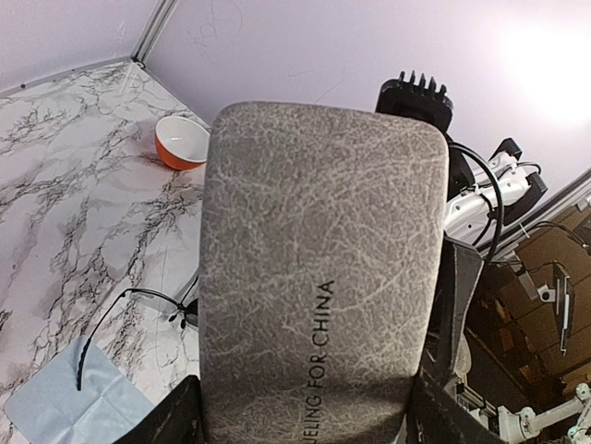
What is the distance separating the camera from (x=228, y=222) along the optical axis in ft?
0.248

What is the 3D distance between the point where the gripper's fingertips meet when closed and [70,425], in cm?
30.6

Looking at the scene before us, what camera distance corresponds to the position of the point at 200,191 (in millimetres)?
538

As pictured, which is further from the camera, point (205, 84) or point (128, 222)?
point (205, 84)

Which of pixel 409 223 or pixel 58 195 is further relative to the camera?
pixel 58 195

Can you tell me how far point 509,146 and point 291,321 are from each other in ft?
1.427

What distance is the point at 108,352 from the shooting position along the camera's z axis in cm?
29.1

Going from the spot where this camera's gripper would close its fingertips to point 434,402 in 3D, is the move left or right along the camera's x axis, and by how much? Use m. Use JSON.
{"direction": "right", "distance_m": 0.034}

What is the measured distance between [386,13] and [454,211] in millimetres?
462

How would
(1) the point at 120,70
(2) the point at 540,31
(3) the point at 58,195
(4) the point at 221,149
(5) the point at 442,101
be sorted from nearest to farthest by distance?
(4) the point at 221,149
(5) the point at 442,101
(3) the point at 58,195
(2) the point at 540,31
(1) the point at 120,70

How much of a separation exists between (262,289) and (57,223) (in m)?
0.398

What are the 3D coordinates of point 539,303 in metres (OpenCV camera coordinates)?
(2.736, 0.863, 2.790)

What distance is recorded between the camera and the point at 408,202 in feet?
0.250

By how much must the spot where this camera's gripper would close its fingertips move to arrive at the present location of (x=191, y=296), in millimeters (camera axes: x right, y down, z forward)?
(-154, 42, 318)

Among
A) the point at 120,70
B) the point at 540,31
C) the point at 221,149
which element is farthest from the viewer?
the point at 120,70

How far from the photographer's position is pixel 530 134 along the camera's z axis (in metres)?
0.552

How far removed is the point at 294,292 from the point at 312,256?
0.034 ft

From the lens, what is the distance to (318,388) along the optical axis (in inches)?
3.19

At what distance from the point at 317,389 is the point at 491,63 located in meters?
0.701

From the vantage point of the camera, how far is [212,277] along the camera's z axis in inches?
3.05

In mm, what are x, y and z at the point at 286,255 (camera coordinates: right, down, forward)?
(-4, 7, 77)

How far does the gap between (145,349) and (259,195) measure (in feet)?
1.127

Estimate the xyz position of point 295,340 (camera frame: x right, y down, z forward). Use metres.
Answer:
(-0.001, 0.030, 0.079)

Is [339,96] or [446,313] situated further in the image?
[339,96]

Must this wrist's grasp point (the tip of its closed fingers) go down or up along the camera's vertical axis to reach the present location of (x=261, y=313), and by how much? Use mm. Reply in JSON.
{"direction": "up", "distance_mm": 31}

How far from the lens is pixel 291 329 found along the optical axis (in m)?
0.079

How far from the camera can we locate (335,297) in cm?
7.8
